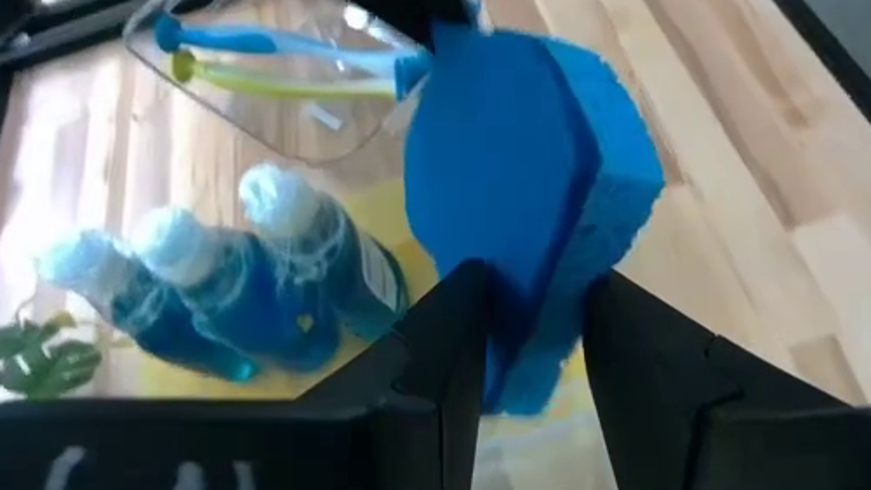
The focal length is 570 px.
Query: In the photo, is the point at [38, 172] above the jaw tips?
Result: Yes.
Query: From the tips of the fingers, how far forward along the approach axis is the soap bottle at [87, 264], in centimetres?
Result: Around 14.1 cm to go.
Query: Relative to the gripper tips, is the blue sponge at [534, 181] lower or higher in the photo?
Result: In the photo, the blue sponge at [534, 181] appears higher than the gripper tips.
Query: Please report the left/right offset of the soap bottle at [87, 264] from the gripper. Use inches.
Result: My estimate is 8.0 in left.
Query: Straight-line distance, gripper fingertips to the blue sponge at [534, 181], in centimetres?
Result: The blue sponge at [534, 181] is 2.4 cm away.
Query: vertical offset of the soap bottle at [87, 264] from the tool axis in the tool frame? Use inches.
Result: The gripper should go 2.7 in down.
